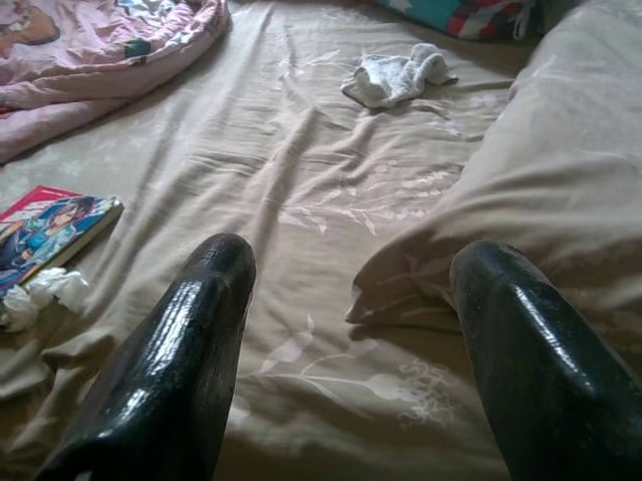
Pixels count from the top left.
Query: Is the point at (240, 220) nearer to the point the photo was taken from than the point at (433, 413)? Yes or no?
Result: No.
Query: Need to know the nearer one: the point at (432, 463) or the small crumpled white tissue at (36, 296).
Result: point at (432, 463)
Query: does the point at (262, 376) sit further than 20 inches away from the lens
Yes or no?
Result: No.
